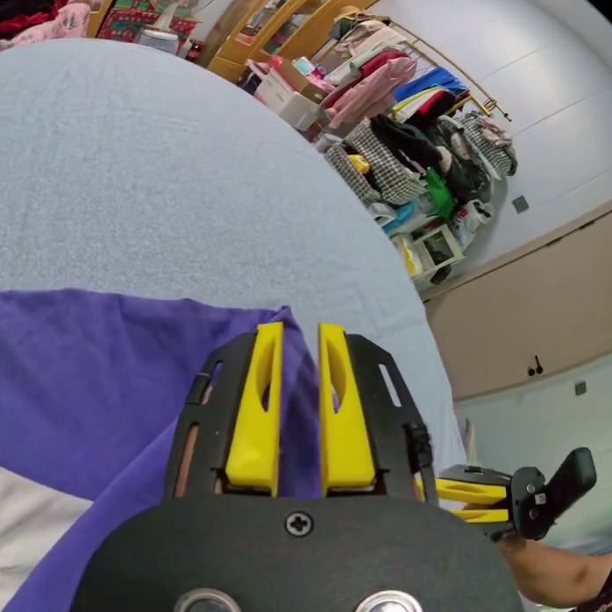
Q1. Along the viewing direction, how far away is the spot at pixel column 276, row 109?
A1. About 158.9 cm.

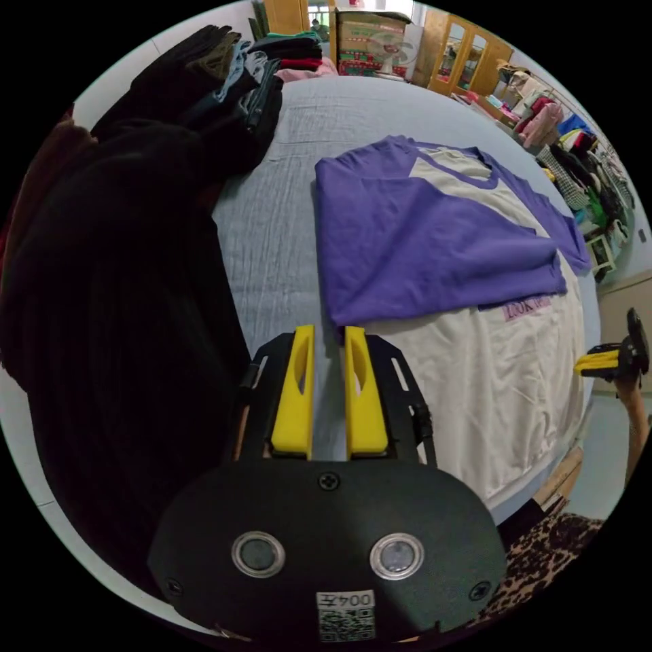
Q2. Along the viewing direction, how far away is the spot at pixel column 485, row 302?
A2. About 18.9 cm.

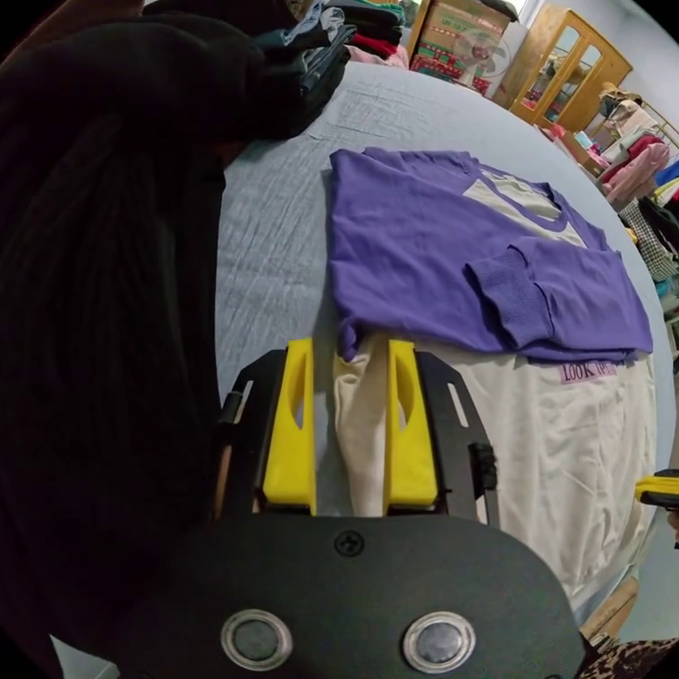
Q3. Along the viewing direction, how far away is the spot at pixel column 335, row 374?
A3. About 17.9 cm.

